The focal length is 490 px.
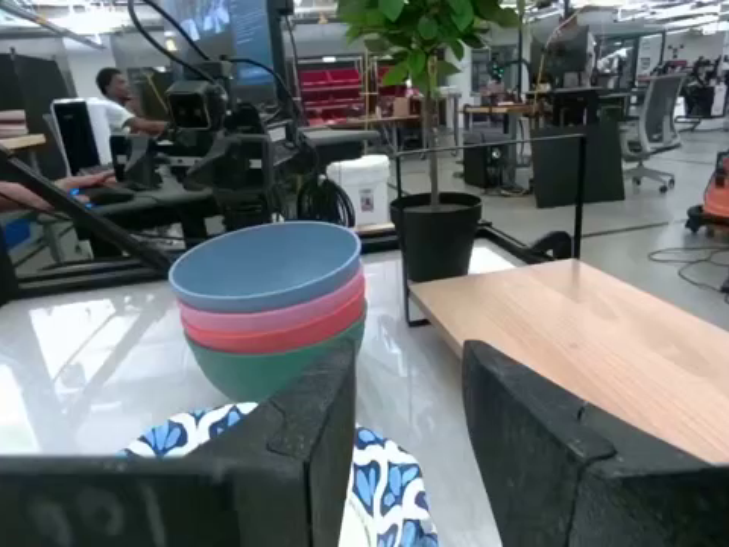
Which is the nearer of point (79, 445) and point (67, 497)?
point (67, 497)

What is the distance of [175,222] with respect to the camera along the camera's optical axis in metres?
1.16

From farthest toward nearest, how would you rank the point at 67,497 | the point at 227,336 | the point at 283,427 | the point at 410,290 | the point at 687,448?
1. the point at 410,290
2. the point at 227,336
3. the point at 687,448
4. the point at 283,427
5. the point at 67,497

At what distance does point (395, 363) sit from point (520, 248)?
36.5 centimetres

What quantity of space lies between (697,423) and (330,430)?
0.28 meters

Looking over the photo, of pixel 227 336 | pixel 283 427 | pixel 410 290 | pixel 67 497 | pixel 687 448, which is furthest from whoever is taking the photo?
pixel 410 290

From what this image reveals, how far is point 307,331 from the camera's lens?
354mm

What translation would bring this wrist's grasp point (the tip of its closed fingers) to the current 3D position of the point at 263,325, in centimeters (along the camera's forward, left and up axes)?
(23.2, 8.0, -1.8)

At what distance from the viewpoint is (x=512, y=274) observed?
0.53 m

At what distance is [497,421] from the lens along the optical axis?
3.35 inches

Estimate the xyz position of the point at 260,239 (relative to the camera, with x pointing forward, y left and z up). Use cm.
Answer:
(45.6, 9.7, 3.2)

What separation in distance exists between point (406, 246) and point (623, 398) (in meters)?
0.36

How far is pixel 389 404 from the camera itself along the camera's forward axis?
1.225 feet

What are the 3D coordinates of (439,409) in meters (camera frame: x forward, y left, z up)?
(0.369, -0.057, -0.102)

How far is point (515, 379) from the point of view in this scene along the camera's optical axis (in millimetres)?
83

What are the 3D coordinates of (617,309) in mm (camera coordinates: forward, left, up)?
(428, -221, -31)

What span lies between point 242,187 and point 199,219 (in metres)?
0.63

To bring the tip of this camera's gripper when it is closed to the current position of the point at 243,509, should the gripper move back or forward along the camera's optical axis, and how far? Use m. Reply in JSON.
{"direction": "back", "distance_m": 0.069}

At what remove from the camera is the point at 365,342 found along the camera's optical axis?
0.49 metres

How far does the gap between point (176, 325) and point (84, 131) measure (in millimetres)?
1858

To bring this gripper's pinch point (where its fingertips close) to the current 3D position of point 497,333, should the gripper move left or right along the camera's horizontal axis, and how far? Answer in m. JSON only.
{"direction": "right", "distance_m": 0.098}

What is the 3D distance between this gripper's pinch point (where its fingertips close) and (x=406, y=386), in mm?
300

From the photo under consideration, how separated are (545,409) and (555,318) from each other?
1.216 feet

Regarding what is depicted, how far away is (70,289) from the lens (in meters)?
0.77

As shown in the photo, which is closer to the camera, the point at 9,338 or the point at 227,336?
the point at 227,336

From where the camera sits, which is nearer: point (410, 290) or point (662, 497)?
point (662, 497)

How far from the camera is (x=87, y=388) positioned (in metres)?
0.47
